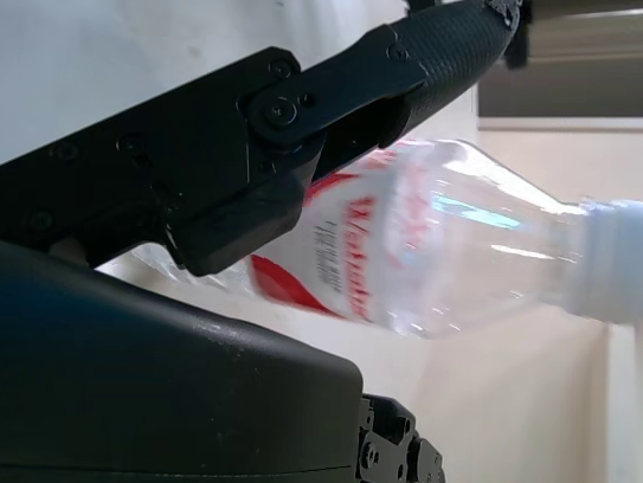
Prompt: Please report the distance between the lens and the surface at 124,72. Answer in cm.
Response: 16.2cm from the camera.

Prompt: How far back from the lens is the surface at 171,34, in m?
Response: It's roughly 0.178m from the lens.

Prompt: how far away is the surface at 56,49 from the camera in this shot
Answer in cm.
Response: Close to 13.9cm.

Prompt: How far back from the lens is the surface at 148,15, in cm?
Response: The surface at 148,15 sits about 16.7cm away.

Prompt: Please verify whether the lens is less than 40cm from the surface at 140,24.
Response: Yes

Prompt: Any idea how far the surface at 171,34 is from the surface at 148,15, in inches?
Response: About 0.5in, straight-line.

